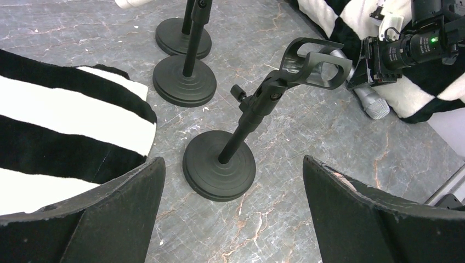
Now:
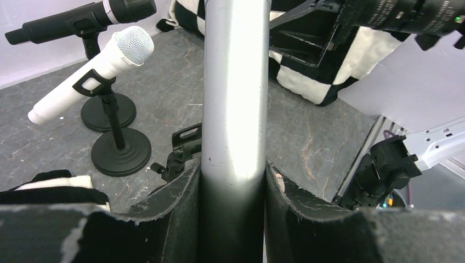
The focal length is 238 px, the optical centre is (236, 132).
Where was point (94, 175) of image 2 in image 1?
[149, 92]
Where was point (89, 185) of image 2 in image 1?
[144, 98]
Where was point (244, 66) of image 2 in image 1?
out of view
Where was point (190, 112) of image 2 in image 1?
[265, 72]
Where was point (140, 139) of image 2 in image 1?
[208, 75]
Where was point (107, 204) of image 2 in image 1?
[154, 124]
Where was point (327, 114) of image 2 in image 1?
[410, 133]
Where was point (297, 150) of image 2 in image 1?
[369, 156]
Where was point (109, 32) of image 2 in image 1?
out of view
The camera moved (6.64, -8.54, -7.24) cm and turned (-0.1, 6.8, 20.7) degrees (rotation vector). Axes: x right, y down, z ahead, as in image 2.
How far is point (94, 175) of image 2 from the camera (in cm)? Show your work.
Match in image 1: (149, 92)
Lens distortion: small
Corrected for the turn = (149, 92) rotated by (0.1, -6.8, -20.7) degrees = (107, 130)
Parallax in y = 130 - 175 = -45 px
Pixels from centre = 130 - 132 = -2 px
Depth = (focal length * move down - pixels from centre * move ahead) / parallax = (238 * (-8.54) - (-2) * (-7.24)) / (-45) = (-2032.52 - 14.48) / (-45) = -2047 / (-45) = 45.5 cm
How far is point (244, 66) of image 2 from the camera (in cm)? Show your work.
Match in image 1: out of view, so can't triangulate
Estimated depth: about 11.0 cm
